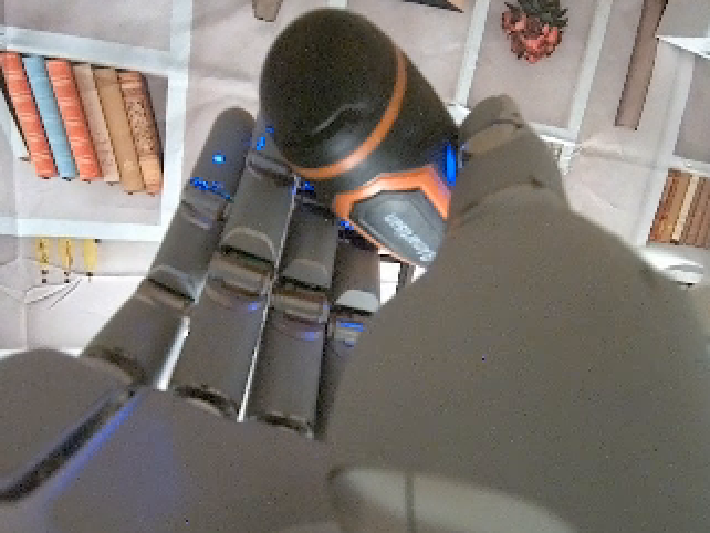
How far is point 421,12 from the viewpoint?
0.554 meters

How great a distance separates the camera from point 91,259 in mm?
497

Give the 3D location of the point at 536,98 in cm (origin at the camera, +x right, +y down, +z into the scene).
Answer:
(22.1, -19.1, 65.9)

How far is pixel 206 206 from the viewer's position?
0.413ft

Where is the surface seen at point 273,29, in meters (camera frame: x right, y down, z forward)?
(-0.083, -0.212, 0.494)

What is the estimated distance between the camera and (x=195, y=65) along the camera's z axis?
475 mm

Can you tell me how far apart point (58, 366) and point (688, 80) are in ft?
2.988

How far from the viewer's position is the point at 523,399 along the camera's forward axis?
0.183 feet

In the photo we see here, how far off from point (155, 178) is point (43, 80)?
123 millimetres

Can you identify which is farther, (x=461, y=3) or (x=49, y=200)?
(x=461, y=3)

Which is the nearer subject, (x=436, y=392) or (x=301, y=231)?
(x=436, y=392)

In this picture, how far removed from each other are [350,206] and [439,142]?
0.025 meters

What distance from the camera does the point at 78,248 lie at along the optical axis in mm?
488

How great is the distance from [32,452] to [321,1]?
52.0 cm

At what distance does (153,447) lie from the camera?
2.43 inches

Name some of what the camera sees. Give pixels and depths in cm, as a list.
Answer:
- screwdriver (350, 111): 11.1 cm

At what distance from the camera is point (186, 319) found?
0.365ft

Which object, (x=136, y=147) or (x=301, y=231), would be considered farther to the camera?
(x=136, y=147)
